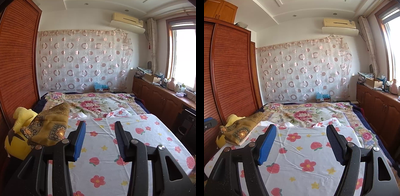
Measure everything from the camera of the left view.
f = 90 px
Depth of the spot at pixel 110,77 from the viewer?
225.1 centimeters.

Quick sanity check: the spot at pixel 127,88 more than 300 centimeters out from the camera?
No.

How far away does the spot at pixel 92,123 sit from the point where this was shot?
47.2 centimeters.

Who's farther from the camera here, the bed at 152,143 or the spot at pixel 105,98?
The spot at pixel 105,98.

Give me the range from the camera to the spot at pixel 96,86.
216.4 centimeters.

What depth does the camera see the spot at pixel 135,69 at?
227.3 centimeters.

